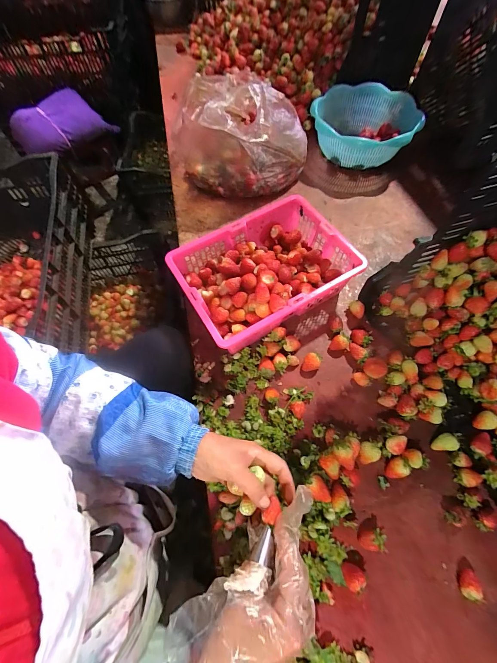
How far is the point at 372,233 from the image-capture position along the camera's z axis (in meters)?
0.628

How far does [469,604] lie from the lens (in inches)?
13.50

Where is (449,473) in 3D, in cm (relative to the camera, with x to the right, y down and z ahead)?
(28.6, 20.2, 41.0)

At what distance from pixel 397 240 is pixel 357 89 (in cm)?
45.6

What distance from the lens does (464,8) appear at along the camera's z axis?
0.704 m

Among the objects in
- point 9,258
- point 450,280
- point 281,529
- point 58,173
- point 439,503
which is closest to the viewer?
point 281,529

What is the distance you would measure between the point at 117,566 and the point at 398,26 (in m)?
1.347

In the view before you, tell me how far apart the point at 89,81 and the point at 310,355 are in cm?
126.6

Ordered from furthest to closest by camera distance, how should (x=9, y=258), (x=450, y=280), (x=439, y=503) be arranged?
1. (x=9, y=258)
2. (x=450, y=280)
3. (x=439, y=503)

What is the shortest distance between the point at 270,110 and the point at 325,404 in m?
0.578

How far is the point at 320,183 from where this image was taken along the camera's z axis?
0.713m

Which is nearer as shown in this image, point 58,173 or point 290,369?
point 290,369

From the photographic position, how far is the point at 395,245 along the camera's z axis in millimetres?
610

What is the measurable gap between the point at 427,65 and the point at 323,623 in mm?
1278

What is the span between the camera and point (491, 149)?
0.312 meters

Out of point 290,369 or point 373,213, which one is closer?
point 290,369

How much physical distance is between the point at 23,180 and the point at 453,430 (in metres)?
1.060

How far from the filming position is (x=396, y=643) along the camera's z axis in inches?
13.03

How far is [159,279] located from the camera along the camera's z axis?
1007mm

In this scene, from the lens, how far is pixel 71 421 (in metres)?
0.311

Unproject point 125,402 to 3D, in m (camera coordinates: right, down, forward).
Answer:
(-0.142, 0.082, 0.333)

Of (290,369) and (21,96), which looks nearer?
(290,369)

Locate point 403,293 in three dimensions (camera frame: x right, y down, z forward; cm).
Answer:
(28.0, -6.8, 52.0)
